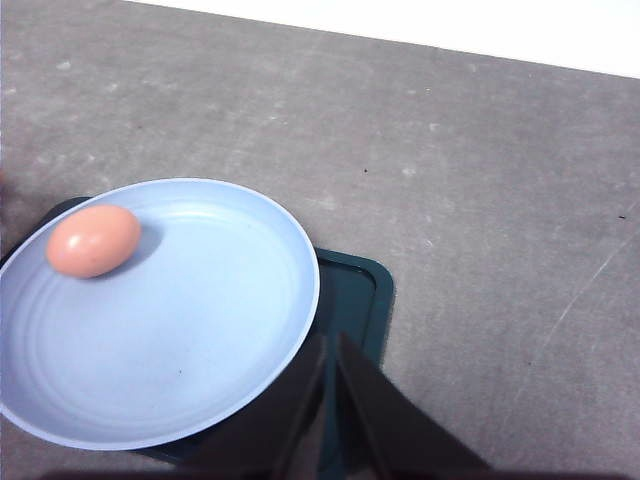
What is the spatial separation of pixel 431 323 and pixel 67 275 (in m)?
0.245

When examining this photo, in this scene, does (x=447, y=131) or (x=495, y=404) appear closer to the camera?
(x=495, y=404)

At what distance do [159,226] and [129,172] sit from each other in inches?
3.62

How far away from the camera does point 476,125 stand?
0.482 meters

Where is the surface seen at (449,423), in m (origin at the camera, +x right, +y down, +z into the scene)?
(0.070, 0.107, 0.263)

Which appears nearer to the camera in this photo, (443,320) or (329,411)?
(329,411)

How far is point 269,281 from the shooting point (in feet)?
1.015

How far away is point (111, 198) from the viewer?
0.331m

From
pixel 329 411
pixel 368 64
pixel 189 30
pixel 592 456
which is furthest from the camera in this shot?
pixel 189 30

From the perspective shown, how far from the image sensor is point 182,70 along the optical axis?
528mm

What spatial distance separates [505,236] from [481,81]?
0.264m

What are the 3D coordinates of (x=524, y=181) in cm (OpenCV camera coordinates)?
(18.1, -5.3, 42.0)

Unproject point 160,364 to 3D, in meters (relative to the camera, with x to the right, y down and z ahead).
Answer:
(-0.100, 0.075, 0.270)

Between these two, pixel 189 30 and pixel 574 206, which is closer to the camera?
pixel 574 206

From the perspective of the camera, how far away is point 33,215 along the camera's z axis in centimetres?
35.8

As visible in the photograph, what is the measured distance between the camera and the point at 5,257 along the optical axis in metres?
0.328

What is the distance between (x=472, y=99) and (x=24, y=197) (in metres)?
0.456

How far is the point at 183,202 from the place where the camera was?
346mm

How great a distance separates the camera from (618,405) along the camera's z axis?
275 millimetres

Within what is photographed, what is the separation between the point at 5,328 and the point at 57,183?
6.22 inches

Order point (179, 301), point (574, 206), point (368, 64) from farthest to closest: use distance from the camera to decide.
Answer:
point (368, 64)
point (574, 206)
point (179, 301)

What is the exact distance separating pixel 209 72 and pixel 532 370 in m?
0.454

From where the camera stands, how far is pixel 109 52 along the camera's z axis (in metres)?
0.548
